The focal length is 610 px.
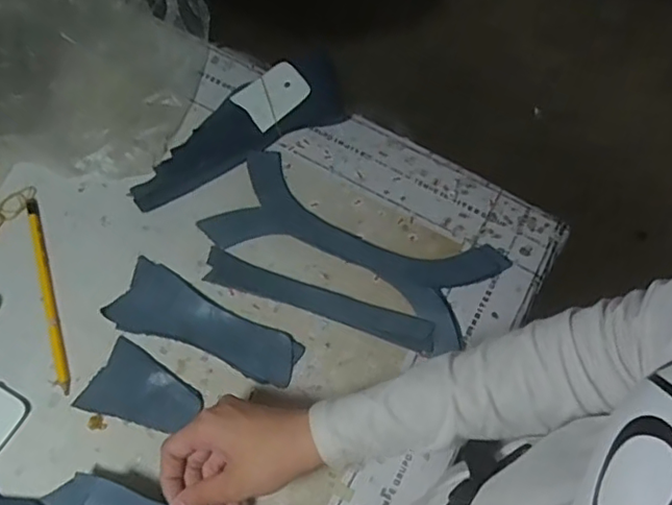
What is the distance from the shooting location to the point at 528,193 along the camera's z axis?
1.709m

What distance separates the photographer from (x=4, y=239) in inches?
21.22

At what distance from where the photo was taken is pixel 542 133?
5.587ft

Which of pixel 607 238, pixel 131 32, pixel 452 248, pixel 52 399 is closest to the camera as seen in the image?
pixel 52 399

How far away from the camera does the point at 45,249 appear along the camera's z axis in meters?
0.535

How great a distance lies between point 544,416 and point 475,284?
0.546 ft

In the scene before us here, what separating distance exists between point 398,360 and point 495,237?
14.6 cm

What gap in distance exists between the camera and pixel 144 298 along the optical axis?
1.699 feet

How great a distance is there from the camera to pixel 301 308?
52.0cm

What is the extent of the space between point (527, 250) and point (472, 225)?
54mm

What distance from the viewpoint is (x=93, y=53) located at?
0.604m

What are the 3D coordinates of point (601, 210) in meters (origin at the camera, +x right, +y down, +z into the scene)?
(0.689, -0.109, 1.561)

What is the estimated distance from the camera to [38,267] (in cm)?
52.6

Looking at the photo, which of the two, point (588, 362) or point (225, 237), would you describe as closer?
point (588, 362)

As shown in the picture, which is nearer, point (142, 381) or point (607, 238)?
point (142, 381)

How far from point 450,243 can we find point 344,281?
10.2 cm

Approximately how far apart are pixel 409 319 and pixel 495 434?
0.468 feet

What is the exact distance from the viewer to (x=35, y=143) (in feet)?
1.791

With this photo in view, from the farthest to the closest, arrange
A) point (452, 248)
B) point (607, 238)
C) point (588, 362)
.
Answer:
point (607, 238) > point (452, 248) > point (588, 362)

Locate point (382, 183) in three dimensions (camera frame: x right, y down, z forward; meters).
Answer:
(0.044, -0.065, 0.572)

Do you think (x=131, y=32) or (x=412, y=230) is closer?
(x=412, y=230)

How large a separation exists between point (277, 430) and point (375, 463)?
0.330 ft

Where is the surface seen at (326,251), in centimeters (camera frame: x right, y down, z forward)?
(-0.8, 0.0, 54.1)
